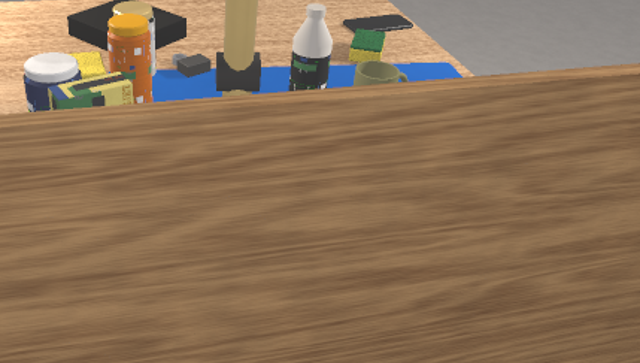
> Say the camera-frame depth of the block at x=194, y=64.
I'd estimate 1.239 meters.
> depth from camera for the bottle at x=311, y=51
It's roughly 1.102 meters from the lens.
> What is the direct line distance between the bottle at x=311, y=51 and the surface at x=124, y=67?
Best guess: 0.293 meters.
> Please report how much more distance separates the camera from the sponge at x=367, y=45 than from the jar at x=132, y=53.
About 0.307 meters further away.
